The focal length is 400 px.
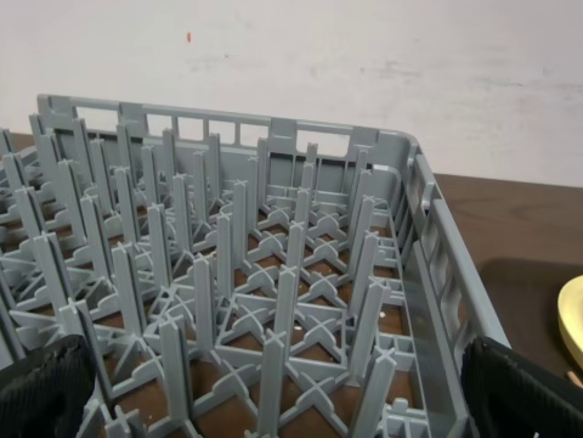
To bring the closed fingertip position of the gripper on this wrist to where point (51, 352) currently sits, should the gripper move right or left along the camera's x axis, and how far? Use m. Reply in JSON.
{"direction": "left", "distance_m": 0.044}

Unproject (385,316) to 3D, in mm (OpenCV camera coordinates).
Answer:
(75, 79, 320)

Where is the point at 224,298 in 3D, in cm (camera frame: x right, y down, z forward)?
(-5.3, 6.2, 30.5)

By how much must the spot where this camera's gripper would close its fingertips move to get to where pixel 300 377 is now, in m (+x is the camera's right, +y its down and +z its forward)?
(0.011, 0.069, 0.160)

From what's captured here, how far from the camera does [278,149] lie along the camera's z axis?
1.438 ft

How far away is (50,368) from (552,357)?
1.121 ft

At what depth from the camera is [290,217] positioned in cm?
43.0

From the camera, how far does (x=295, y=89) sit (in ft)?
1.926

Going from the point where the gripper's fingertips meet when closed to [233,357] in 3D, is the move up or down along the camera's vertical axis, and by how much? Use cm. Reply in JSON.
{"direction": "down", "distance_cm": 5.8}

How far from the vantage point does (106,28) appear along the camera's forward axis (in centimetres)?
56.1

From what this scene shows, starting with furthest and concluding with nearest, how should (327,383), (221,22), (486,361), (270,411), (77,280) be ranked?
1. (221,22)
2. (77,280)
3. (327,383)
4. (270,411)
5. (486,361)

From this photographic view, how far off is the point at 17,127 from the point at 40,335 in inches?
21.39

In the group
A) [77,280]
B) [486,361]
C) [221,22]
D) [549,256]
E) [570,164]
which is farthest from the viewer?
[570,164]

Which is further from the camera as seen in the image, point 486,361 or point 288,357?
point 288,357

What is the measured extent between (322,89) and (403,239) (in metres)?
0.303

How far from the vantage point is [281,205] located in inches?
17.63

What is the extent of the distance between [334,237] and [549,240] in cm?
24.7

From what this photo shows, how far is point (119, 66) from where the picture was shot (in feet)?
1.929

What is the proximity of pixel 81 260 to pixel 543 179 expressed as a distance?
656 mm

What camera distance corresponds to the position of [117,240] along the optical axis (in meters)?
0.375

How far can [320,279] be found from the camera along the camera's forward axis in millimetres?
334

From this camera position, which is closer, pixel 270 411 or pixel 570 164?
pixel 270 411

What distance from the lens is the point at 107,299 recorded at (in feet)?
0.943

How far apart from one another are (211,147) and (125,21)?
285 millimetres

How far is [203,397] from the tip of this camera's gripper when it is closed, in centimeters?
16.7

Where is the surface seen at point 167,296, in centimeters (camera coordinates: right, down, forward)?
(-9.7, 6.0, 30.4)

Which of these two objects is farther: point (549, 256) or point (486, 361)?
point (549, 256)
